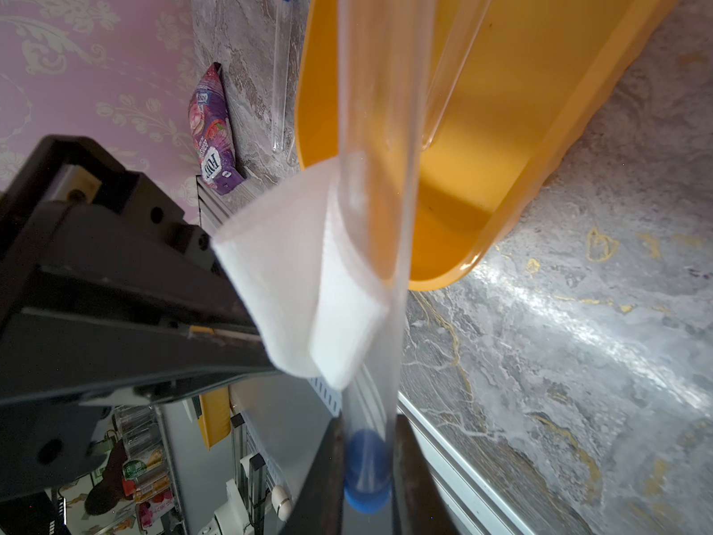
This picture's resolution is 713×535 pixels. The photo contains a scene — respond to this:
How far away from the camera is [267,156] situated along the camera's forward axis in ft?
1.321

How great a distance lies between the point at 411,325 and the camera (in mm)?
262

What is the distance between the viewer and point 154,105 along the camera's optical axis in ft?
1.886

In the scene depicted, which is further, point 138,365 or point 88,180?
point 88,180

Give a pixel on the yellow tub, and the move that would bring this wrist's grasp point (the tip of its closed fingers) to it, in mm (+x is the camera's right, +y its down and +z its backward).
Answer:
[514,138], offset (85, -116, -68)

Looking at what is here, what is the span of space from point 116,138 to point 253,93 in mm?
356

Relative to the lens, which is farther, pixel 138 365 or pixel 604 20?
pixel 604 20

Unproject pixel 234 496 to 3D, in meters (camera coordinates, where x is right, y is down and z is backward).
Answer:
(-0.366, 0.642, -0.922)

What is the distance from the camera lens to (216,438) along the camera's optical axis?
0.869m

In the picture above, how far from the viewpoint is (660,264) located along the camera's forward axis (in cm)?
13.2

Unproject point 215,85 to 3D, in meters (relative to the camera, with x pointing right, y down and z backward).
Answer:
(-0.211, -0.255, -0.452)

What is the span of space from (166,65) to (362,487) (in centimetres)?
71.6

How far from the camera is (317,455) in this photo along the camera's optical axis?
3.11 inches

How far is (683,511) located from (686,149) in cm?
16.1

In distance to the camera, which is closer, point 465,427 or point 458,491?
point 465,427

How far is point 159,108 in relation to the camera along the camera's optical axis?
58.3 centimetres

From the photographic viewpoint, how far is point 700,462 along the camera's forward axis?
0.448ft

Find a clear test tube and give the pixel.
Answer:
[371,138]

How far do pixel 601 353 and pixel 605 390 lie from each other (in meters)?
0.020
